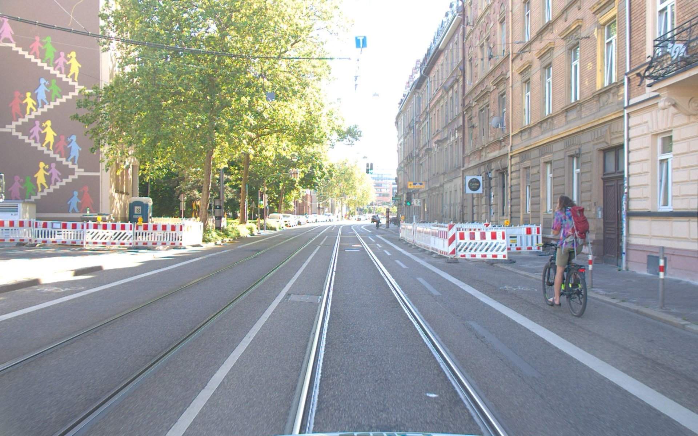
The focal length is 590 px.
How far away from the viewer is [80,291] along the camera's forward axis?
452 inches

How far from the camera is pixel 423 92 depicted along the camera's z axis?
57716 millimetres

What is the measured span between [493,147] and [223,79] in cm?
1402

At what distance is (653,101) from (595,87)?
12.3 ft

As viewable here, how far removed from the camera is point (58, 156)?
31114mm

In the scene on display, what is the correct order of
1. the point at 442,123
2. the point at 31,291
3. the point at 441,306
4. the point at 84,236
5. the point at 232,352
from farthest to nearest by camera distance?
1. the point at 442,123
2. the point at 84,236
3. the point at 31,291
4. the point at 441,306
5. the point at 232,352

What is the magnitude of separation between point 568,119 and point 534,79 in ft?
14.0

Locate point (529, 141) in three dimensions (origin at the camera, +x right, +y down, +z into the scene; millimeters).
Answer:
(7335, -2936, 24622)

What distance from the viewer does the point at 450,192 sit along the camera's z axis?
43.5 meters

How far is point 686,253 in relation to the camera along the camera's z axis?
524 inches

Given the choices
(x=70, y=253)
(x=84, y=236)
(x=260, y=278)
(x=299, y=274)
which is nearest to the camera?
(x=260, y=278)

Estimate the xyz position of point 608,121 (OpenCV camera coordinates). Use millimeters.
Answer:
(7496, -2605, 17323)

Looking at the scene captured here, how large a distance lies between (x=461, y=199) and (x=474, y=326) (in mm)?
32017

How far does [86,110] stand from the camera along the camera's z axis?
1235 inches

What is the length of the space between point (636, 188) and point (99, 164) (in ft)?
87.3

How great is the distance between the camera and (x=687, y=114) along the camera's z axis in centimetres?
1329

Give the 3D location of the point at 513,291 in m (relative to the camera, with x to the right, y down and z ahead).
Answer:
(3.19, 1.47, 11.84)

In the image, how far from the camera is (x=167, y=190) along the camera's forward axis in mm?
78976

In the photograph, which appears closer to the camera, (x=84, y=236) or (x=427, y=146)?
(x=84, y=236)

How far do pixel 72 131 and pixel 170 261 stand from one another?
53.1 feet

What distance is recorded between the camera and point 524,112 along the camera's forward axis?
25.7 metres

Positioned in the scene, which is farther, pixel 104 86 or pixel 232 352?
pixel 104 86

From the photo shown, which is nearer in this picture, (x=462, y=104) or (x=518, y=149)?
(x=518, y=149)
